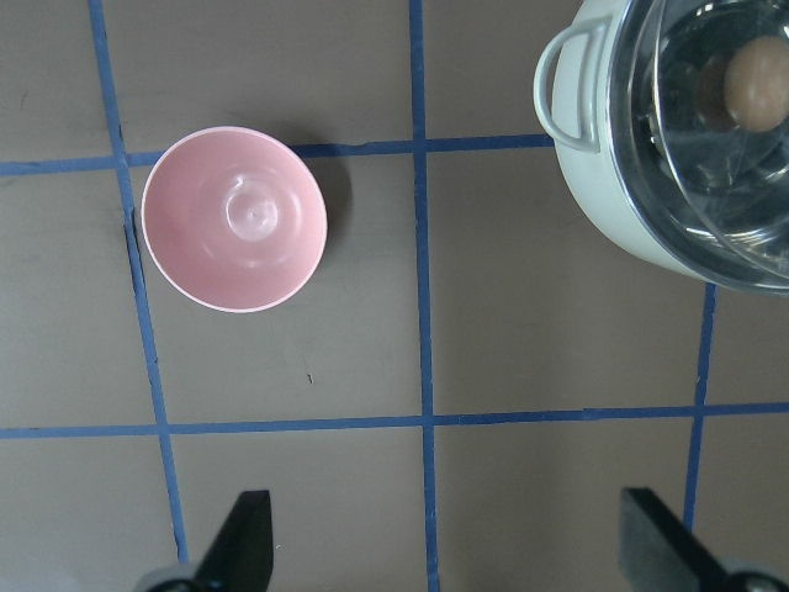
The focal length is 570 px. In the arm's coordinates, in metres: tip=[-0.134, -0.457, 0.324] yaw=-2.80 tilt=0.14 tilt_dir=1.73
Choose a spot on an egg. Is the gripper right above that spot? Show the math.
Egg: pixel (757, 73)
Going straight down, the gripper lands at: (422, 273)
Error right in the picture ~ 0.213 m
Error up in the picture ~ 0.145 m
Picture right, in the arm's axes = (cos(yaw), sin(yaw)) = (cos(-2.80), sin(-2.80)) = (-0.942, -0.335)
Picture up, in the arm's axes = (-sin(yaw), cos(yaw)) = (0.335, -0.942)
Move = error right * picture right + error up * picture up = 0.213 * (-0.942, -0.335) + 0.145 * (0.335, -0.942) = (-0.152, -0.208) m
New position = tip + move = (-0.134, -0.457) + (-0.152, -0.208) = (-0.286, -0.665) m
Distance to move = sqrt((-0.152)**2 + (-0.208)**2) = 0.258 m
Lined up (within 0.02 m)? 0.258 >= 0.02, so no
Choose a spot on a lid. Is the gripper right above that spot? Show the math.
Lid: pixel (721, 52)
Going straight down, the gripper lands at: (422, 273)
Error right in the picture ~ 0.197 m
Error up in the picture ~ 0.160 m
Picture right, in the arm's axes = (cos(yaw), sin(yaw)) = (cos(-2.80), sin(-2.80)) = (-0.942, -0.335)
Picture up, in the arm's axes = (-sin(yaw), cos(yaw)) = (0.335, -0.942)
Move = error right * picture right + error up * picture up = 0.197 * (-0.942, -0.335) + 0.160 * (0.335, -0.942) = (-0.132, -0.217) m
New position = tip + move = (-0.134, -0.457) + (-0.132, -0.217) = (-0.266, -0.674) m
Distance to move = sqrt((-0.132)**2 + (-0.217)**2) = 0.254 m
Lined up (within 0.02 m)? 0.254 >= 0.02, so no
